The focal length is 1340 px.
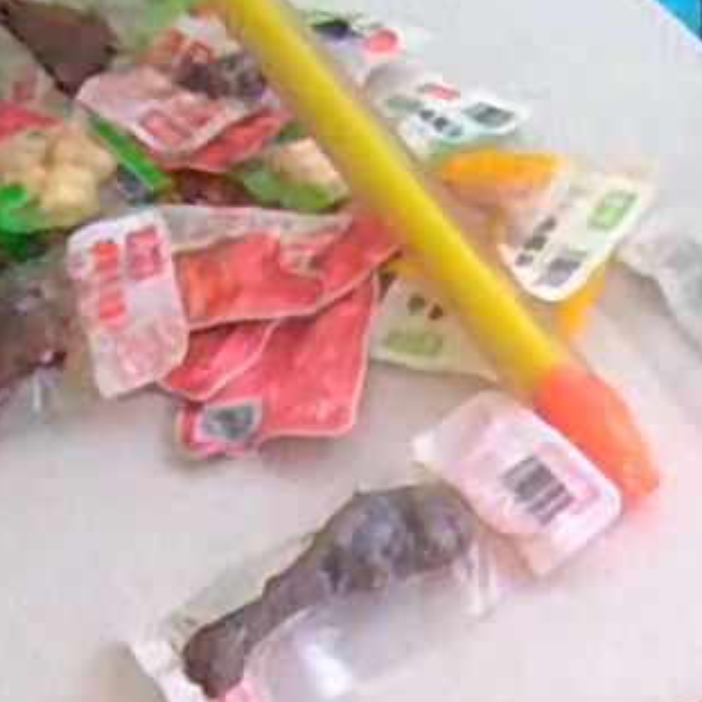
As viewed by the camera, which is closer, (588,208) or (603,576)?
(603,576)

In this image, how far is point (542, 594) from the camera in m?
0.440

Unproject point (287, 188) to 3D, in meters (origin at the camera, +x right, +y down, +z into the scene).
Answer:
(-0.028, -0.074, 0.617)

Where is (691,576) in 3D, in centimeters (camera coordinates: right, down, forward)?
(11.6, 7.7, 44.5)

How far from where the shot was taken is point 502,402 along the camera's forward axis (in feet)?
1.589

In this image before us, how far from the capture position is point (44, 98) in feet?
2.331

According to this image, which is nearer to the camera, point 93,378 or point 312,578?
point 312,578

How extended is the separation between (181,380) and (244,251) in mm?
60

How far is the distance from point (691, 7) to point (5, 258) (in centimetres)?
83.6

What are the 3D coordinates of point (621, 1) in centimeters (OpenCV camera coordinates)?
(14.2, -18.3, 70.5)

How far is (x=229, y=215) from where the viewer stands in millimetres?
566

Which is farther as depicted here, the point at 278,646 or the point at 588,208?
the point at 588,208

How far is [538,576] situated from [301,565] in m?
0.079

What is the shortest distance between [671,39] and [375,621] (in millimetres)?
370

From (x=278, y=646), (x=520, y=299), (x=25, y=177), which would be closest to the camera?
(x=278, y=646)

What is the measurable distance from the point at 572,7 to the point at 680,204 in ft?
0.603

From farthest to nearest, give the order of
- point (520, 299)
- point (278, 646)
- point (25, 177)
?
point (25, 177) > point (520, 299) > point (278, 646)

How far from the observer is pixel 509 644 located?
1.408 ft

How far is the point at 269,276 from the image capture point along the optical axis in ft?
1.778

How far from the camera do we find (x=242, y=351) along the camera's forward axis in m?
0.530

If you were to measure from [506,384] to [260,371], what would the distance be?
9.9 centimetres

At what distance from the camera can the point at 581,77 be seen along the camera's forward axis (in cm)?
66.2

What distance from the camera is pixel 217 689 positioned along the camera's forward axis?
417 millimetres
